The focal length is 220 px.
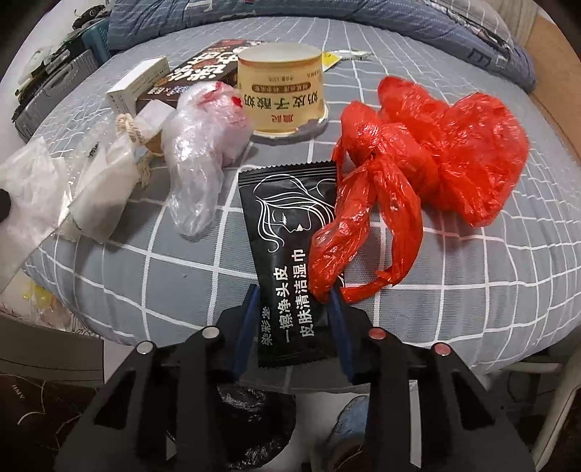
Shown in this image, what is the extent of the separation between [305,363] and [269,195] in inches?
3.81

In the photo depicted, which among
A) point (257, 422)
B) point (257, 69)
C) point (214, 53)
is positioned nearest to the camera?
point (257, 69)

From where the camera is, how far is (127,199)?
0.106m

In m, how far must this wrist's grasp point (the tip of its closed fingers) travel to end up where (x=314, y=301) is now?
0.022

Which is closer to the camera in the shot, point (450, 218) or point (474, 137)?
point (474, 137)

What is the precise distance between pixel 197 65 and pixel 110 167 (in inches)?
6.35

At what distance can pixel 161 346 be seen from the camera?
0.118m

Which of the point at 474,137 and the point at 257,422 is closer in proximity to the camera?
the point at 474,137

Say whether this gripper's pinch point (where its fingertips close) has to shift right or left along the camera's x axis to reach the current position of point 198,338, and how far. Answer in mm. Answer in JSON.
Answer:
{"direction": "left", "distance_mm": 37}

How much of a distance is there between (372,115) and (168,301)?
0.157 m

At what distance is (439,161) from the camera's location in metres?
0.105

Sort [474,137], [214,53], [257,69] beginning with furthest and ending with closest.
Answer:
1. [214,53]
2. [257,69]
3. [474,137]

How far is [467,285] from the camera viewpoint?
4.72 inches

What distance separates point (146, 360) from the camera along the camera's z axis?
5.6 centimetres

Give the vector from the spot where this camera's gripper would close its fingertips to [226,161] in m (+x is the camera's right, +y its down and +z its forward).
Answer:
(-0.047, -0.086, 0.008)

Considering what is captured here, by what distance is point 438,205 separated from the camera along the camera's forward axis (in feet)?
0.407

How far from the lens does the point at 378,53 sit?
12.37 inches

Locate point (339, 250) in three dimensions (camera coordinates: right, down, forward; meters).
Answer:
(0.020, 0.006, 0.101)

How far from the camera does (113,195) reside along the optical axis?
0.094m

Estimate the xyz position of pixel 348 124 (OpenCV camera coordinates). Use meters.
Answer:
(0.027, -0.057, 0.101)

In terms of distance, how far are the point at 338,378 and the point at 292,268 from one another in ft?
0.252

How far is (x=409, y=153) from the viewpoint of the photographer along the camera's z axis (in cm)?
9.5

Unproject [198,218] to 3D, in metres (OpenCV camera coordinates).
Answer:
(-0.056, -0.010, 0.120)

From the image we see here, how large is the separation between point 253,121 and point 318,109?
53mm

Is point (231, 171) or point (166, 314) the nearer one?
point (166, 314)

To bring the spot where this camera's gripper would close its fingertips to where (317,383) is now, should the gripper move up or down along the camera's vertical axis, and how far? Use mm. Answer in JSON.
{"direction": "down", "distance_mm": 54}

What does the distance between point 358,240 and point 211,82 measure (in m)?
0.136
